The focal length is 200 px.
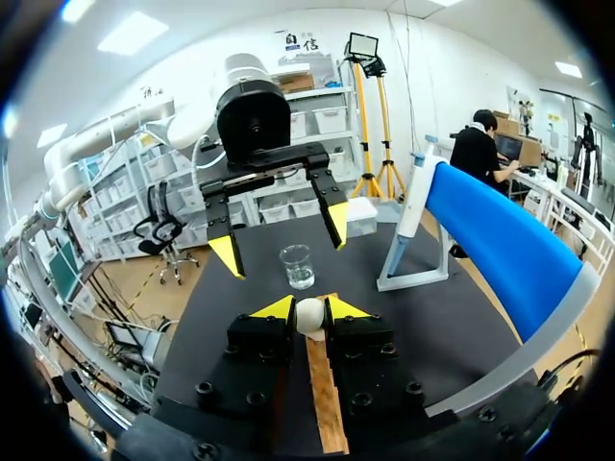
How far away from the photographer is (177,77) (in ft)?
5.213

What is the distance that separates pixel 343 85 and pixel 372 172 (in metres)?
1.087

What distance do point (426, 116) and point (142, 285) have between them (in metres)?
4.048

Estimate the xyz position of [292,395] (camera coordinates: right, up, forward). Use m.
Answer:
(-0.029, -0.261, 0.227)

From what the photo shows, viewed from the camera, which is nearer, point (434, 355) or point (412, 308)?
point (434, 355)

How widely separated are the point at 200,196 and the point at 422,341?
6.848 feet

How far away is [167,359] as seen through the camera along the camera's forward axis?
0.902 ft

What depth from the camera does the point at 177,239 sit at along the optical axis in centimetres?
206.8

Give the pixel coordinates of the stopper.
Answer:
(309, 315)

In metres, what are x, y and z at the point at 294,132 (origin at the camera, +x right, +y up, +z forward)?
(-0.150, 0.815, 1.655)

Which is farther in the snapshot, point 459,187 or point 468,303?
point 468,303

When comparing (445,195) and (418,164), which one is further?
(418,164)

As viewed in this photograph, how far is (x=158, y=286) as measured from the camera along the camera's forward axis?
5.382 ft

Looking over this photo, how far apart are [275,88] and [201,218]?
2310mm

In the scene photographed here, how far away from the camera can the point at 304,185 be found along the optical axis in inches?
73.21

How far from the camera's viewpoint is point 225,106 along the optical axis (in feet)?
0.427

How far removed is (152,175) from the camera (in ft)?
5.379

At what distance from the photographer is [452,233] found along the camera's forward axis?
0.605ft
